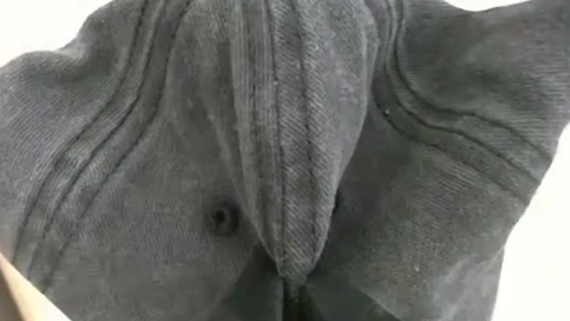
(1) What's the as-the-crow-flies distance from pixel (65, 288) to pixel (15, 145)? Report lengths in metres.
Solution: They're about 0.037 m apart.
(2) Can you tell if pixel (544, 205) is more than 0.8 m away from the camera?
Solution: No
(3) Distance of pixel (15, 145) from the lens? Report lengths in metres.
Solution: Maybe 0.100 m.
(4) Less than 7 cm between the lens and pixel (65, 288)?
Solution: No
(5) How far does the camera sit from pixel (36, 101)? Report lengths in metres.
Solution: Depth: 0.102 m.
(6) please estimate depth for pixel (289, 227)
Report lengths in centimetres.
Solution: Roughly 9.0 cm.
